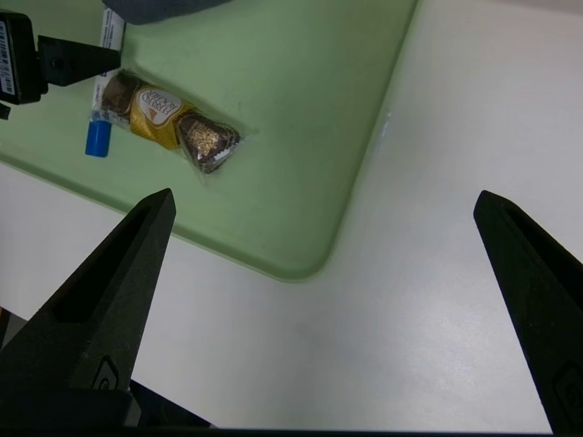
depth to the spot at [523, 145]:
10.1 inches
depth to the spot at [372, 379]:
11.4 inches
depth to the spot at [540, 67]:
9.9 inches
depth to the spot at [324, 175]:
11.5 inches
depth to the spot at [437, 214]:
10.7 inches
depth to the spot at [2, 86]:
9.3 inches
